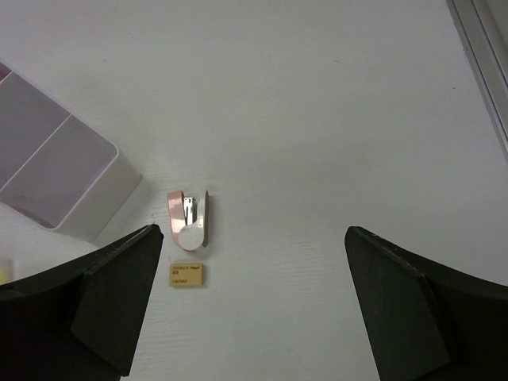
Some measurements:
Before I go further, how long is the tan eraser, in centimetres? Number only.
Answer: 3.4
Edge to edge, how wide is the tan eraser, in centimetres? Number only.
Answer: 2.2
